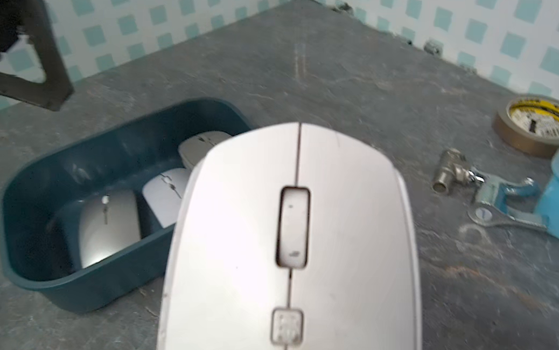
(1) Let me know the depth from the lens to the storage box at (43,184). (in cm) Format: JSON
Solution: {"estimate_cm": 38.6}
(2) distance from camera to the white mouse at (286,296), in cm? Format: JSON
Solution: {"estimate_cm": 8.1}
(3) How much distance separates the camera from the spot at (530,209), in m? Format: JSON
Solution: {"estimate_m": 0.375}
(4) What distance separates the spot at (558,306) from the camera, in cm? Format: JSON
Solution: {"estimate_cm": 31.0}
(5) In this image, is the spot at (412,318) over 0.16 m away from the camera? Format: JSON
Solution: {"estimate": false}
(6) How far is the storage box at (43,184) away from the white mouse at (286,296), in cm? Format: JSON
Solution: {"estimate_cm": 39.6}
